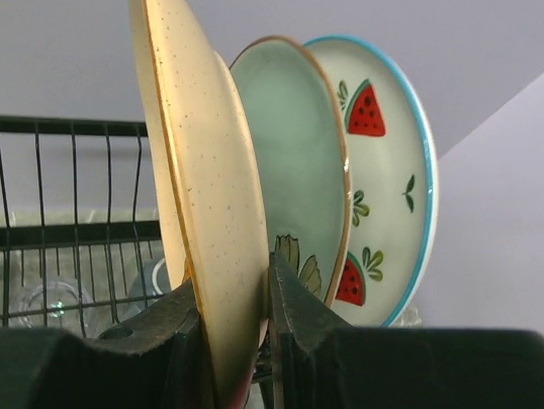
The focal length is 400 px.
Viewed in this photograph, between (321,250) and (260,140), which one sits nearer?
(321,250)

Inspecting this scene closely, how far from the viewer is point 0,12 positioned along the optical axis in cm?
28.4

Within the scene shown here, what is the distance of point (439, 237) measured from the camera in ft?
2.121

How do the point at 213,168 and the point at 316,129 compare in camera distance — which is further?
the point at 316,129

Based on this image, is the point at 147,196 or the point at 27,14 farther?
the point at 147,196

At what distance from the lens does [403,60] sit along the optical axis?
429 mm

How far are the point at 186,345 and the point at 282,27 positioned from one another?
0.343 m

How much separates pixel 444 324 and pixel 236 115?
0.633 m

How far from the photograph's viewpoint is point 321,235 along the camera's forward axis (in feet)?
0.648

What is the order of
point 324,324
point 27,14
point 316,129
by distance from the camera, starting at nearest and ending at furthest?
point 324,324, point 316,129, point 27,14

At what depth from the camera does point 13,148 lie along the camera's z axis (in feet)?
1.316

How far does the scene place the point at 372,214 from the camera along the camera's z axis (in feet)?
0.773

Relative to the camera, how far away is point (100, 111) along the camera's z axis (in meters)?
0.389

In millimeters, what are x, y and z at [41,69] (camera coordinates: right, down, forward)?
(-196, -115, 332)

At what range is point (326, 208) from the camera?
0.633ft

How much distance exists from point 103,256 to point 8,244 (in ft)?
0.349

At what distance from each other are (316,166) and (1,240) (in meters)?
0.365

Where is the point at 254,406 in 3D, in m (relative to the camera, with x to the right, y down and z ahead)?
(-0.021, 0.233, 0.453)

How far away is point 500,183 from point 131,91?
1.606 feet

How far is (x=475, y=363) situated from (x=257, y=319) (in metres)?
0.087

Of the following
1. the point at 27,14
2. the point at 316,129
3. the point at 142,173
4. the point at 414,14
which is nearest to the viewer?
the point at 316,129

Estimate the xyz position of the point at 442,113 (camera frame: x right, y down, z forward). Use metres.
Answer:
(0.226, -0.120, 0.534)

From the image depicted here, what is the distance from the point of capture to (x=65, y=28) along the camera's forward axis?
30.7cm
